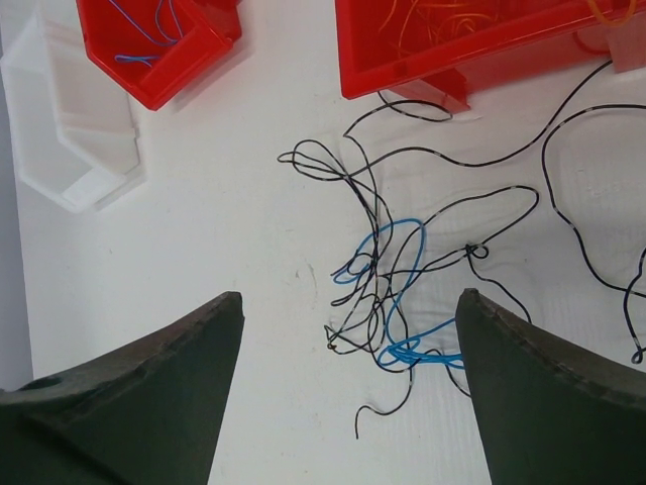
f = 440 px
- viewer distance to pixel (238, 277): 40 cm
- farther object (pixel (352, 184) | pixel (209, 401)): pixel (352, 184)
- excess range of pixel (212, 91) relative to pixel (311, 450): 5 cm
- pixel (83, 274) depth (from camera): 57 cm
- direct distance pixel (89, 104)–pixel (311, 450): 40 cm
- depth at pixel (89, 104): 46 cm
